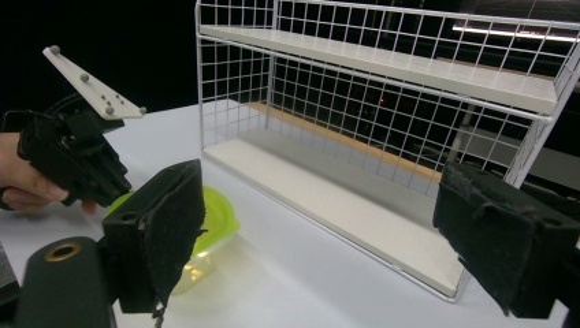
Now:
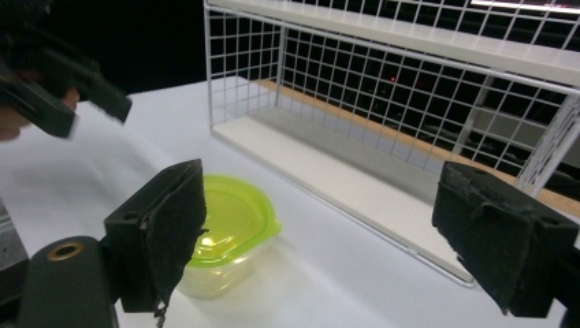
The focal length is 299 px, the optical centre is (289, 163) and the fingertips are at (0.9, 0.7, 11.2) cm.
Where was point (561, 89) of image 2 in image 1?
[526, 115]
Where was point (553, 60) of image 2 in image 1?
[518, 88]
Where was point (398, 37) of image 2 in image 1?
[378, 66]
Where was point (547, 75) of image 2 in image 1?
[514, 102]
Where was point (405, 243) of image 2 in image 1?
[390, 260]
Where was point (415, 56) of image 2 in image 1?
[394, 84]
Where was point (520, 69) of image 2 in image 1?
[490, 96]
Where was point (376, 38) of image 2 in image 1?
[359, 67]
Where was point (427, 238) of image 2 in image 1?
[412, 255]
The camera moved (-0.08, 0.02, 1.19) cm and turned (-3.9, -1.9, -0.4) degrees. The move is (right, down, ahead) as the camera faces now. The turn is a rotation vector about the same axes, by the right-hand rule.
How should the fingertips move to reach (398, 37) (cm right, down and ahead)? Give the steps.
Match in image 1: (378, 66)
Lens distortion: small
Corrected for the turn = (378, 66) rotated by (3.9, 1.9, 0.4) degrees = (392, 42)
Disparity in x = 392 - 398 = -6 px, too small to triangulate
Depth by eye ≈ 24.6 cm
Right of the camera ≈ 9.1 cm
Down from the camera ≈ -10.5 cm
From the fingertips = (right, down, depth) - fingertips = (9.1, -10.5, 24.6) - (0.9, 0.7, 11.2) = (8.2, -11.2, 13.4) cm
Between the fingers? no
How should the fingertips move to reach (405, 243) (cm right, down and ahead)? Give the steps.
Match in image 1: (390, 260)
Lens distortion: small
Corrected for the turn = (390, 260) rotated by (3.9, 1.9, 0.4) degrees = (398, 240)
Disparity in x = 398 - 405 = -7 px, too small to triangulate
Depth by eye ≈ 30.9 cm
Right of the camera ≈ 12.1 cm
Down from the camera ≈ 8.4 cm
From the fingertips = (right, down, depth) - fingertips = (12.1, 8.4, 30.9) - (0.9, 0.7, 11.2) = (11.2, 7.7, 19.7) cm
Between the fingers? no
